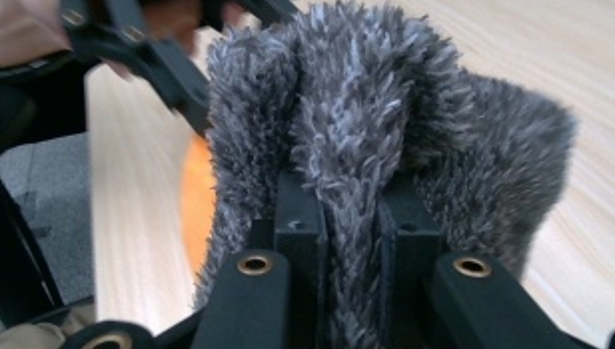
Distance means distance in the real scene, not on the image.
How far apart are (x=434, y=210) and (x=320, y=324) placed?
3.7cm

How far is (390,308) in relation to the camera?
7.7 cm

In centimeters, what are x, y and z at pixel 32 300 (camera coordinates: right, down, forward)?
(-31.3, 14.4, 48.7)

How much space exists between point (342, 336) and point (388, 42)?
0.054 meters

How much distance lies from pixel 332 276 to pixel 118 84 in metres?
0.440

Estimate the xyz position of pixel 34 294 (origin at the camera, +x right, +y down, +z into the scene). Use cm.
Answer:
(-30.9, 13.6, 48.5)

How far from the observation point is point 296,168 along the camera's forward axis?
89 mm

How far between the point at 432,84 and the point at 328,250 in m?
0.038

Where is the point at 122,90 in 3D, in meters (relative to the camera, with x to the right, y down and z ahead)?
(-0.191, -0.087, 0.441)

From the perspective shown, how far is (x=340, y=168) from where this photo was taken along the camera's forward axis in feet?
0.265

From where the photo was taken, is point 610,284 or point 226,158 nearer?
point 226,158

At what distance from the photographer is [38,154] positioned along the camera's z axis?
159.9 centimetres

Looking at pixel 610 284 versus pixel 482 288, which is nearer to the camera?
pixel 482 288

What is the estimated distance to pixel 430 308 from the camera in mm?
72

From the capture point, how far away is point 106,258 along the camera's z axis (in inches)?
11.23

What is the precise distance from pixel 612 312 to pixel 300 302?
0.668 ft

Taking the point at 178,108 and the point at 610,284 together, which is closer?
the point at 178,108

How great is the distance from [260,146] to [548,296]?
7.77 inches

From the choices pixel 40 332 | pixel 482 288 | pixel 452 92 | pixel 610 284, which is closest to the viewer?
pixel 482 288

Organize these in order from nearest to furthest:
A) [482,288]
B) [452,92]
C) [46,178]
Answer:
[482,288]
[452,92]
[46,178]

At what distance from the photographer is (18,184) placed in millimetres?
1494

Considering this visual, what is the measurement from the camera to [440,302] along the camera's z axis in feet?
0.223

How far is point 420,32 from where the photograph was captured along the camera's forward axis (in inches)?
3.28
